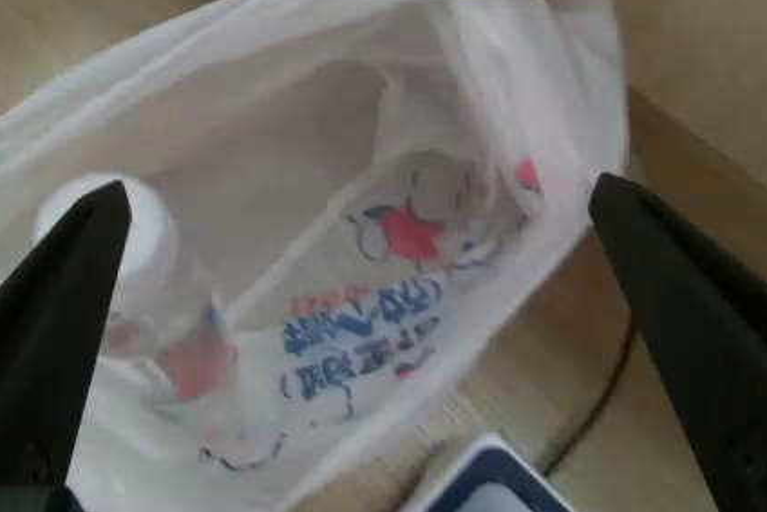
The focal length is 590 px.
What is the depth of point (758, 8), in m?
0.332
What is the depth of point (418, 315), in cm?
35.3
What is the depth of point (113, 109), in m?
0.278
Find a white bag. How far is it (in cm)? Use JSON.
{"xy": [368, 118], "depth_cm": 41.7}
